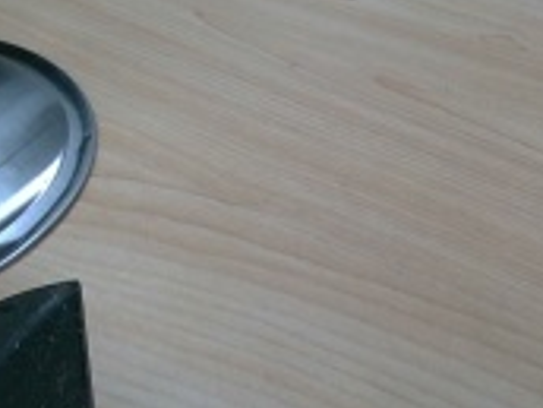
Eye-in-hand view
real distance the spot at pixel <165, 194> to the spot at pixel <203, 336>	6.1cm.
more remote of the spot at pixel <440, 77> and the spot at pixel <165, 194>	The spot at pixel <440, 77>.
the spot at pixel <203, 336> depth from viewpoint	20.4cm.
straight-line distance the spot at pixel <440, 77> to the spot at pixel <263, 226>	11.5cm.
